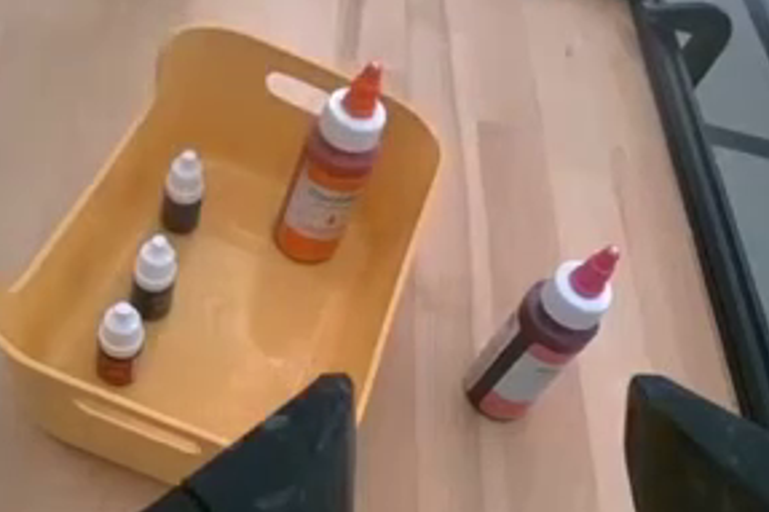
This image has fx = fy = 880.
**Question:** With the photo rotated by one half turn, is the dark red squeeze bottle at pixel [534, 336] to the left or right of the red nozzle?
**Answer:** left

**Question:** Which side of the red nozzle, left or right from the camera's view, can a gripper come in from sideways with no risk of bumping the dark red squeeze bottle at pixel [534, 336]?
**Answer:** left

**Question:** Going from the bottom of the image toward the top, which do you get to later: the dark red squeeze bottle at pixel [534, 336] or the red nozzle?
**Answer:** the red nozzle

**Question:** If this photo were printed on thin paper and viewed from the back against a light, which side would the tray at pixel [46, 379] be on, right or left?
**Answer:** right

